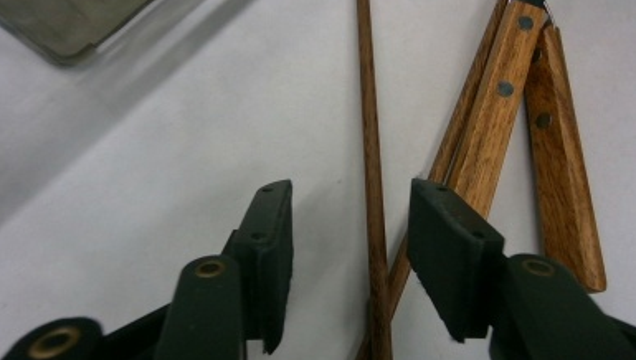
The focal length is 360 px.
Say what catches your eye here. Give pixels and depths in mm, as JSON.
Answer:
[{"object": "wooden-handled fork", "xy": [562, 175], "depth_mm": 124}, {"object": "dark wooden chopstick", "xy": [374, 190], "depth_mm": 130}, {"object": "wooden-handled knife", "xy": [499, 109], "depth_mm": 126}]

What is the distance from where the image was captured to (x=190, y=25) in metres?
0.135

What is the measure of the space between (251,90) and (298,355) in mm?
95

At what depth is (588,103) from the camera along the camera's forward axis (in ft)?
0.480

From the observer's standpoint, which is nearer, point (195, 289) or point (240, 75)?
point (195, 289)

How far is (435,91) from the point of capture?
0.461 feet

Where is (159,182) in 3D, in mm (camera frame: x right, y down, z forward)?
(-55, 1, 124)

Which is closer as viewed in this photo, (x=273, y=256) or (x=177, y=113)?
(x=273, y=256)

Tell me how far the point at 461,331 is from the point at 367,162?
7.1cm

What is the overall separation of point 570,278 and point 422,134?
81mm

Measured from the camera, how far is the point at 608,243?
136 millimetres

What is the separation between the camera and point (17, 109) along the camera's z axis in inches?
4.86

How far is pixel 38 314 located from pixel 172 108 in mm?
79

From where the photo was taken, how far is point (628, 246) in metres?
0.136

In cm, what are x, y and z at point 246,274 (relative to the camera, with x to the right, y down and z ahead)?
(-1.4, 1.8, 7.0)

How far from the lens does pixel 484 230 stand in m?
0.071

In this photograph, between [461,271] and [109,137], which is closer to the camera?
[461,271]

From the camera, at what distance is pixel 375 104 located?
135mm
